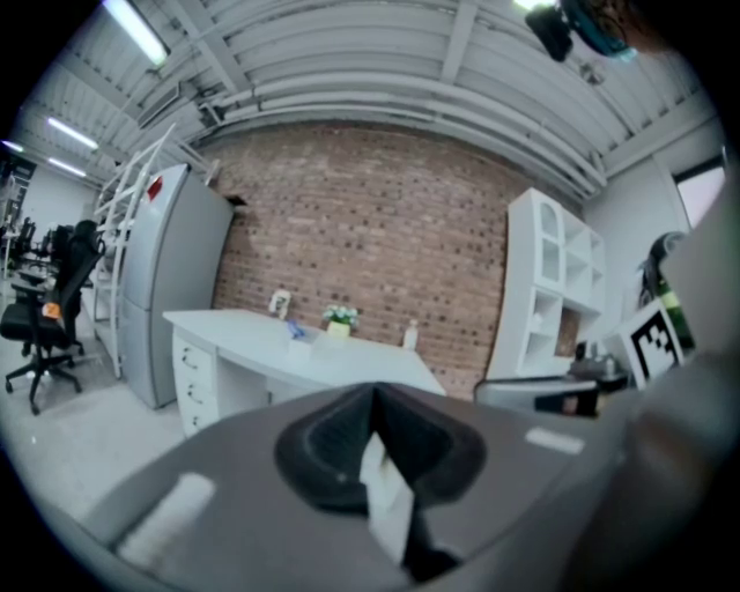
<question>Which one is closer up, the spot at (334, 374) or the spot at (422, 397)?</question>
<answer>The spot at (422, 397)</answer>
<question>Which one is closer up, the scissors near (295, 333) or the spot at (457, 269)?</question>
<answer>The scissors near (295, 333)</answer>
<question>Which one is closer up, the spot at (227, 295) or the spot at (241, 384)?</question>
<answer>The spot at (241, 384)</answer>
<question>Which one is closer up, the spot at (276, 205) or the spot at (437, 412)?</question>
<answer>The spot at (437, 412)</answer>
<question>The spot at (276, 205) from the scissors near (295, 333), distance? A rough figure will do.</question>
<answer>1047 mm</answer>
